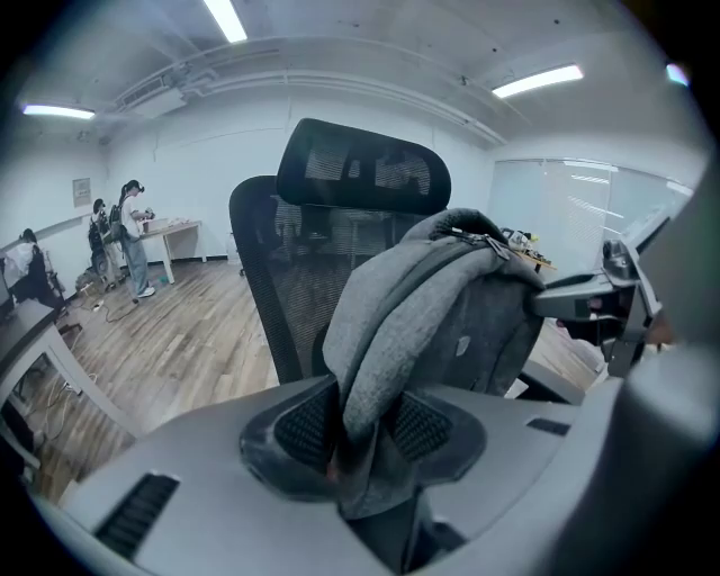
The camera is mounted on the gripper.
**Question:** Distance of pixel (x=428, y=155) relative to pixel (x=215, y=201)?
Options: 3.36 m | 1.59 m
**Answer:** 3.36 m

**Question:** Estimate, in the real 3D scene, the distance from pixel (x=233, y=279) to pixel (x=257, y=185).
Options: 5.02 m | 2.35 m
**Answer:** 2.35 m

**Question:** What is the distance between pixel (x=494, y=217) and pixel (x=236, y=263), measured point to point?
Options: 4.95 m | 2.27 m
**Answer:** 4.95 m

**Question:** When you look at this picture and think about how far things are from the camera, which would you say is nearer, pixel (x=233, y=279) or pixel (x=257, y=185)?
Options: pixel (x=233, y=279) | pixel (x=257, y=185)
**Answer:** pixel (x=257, y=185)

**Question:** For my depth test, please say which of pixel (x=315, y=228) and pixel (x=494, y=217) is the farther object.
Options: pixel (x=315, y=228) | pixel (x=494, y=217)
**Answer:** pixel (x=494, y=217)

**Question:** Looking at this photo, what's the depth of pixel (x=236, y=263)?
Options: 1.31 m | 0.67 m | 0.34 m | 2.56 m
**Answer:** 2.56 m

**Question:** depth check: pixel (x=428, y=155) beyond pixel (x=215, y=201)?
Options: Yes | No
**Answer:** No

